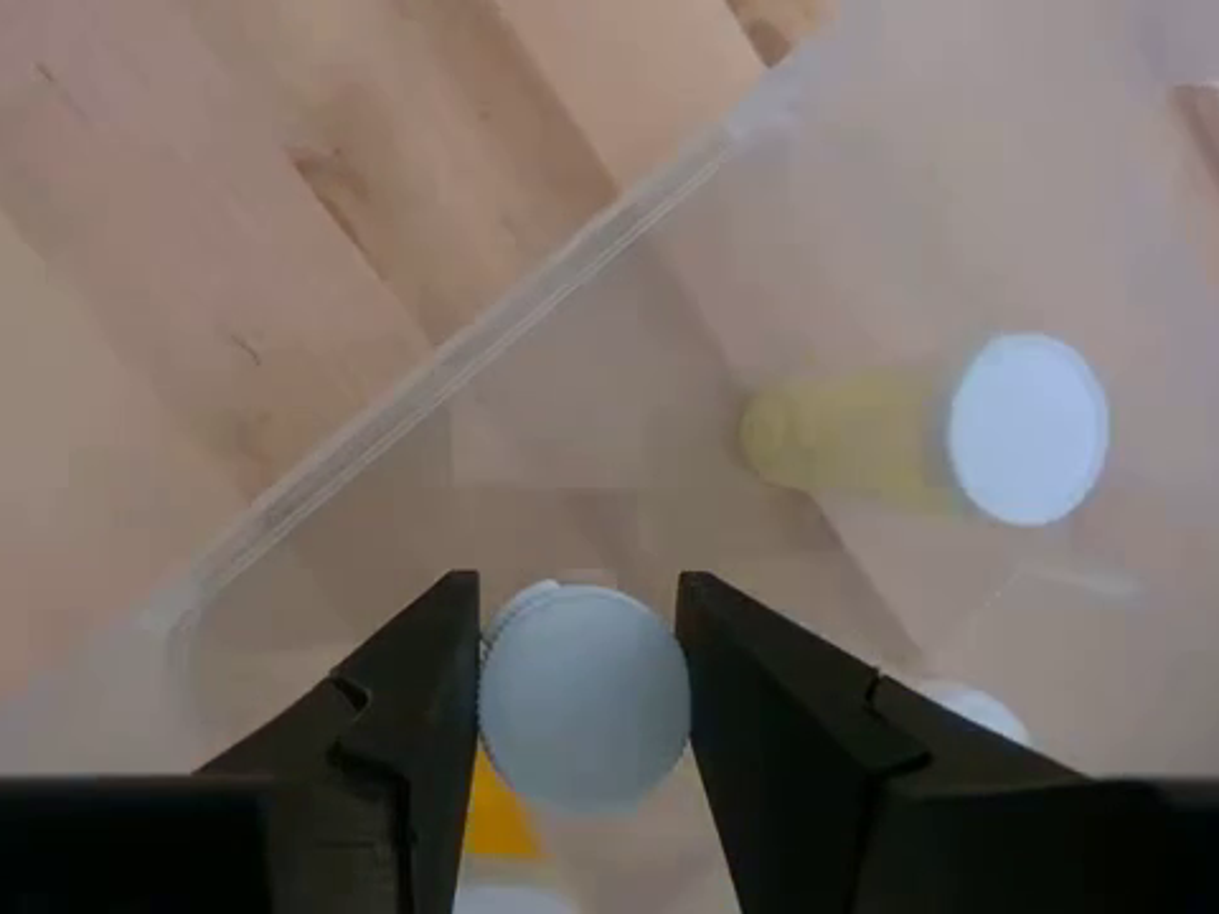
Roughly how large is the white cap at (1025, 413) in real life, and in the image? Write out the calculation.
Physical span ≈ 2.6 cm
Opposite edges: (1025, 333), (1025, 524)
Span in pixels = 524 − 333 = 191 px
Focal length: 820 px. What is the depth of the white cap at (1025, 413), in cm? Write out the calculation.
Depth = focal length × physical span ÷ span in pixels = 820 × 2.6 ÷ 191 = 11.2 cm
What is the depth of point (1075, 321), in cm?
19.3
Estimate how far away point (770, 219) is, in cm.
17.5
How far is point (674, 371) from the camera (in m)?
0.173
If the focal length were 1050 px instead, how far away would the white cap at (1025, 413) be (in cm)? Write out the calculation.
Depth = focal length × physical span ÷ span in pixels = 1050 × 2.6 ÷ 191 = 14.3 cm
